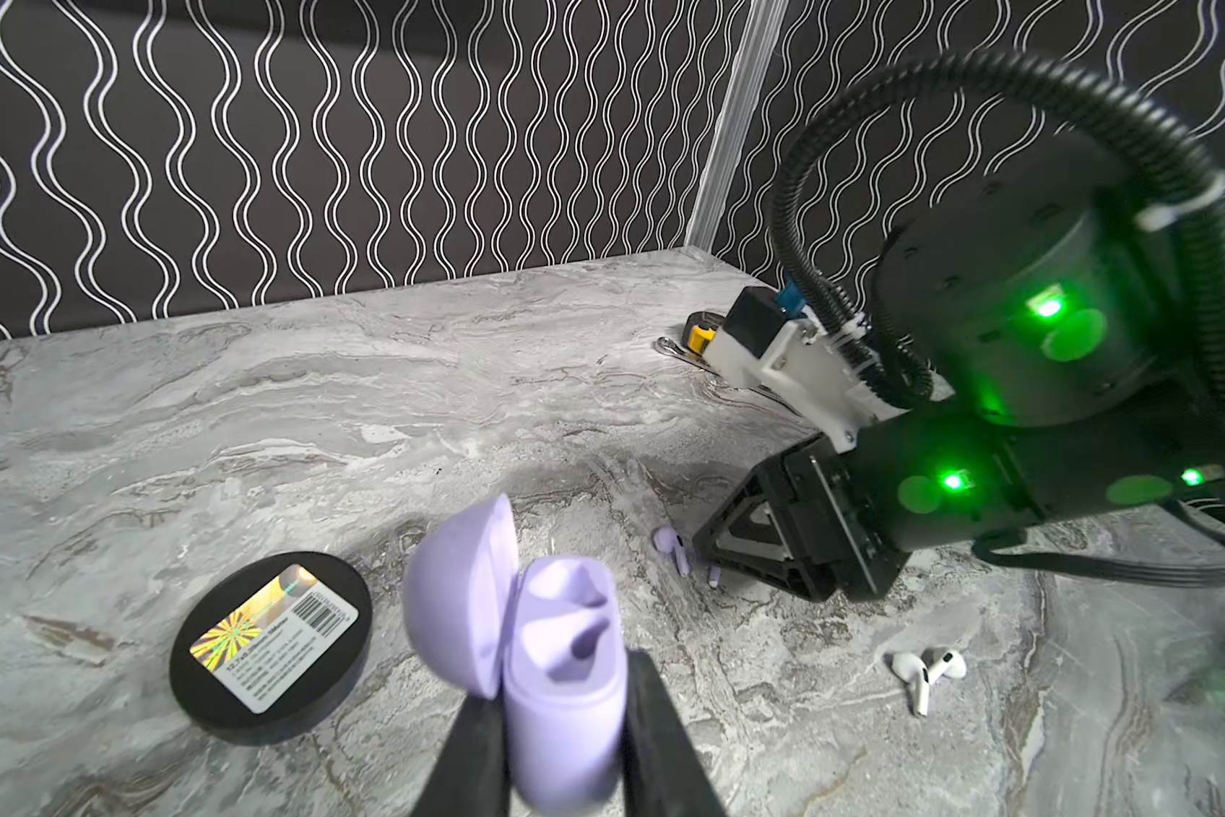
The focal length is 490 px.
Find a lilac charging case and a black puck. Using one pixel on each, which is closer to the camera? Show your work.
Lilac charging case: at (523, 633), depth ≈ 7.8 cm
Black puck: at (268, 654), depth ≈ 22.1 cm
Comparison: 7.8 < 22.1
Answer: lilac charging case
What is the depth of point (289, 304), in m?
0.492
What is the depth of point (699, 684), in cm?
26.7
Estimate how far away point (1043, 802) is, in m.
0.250
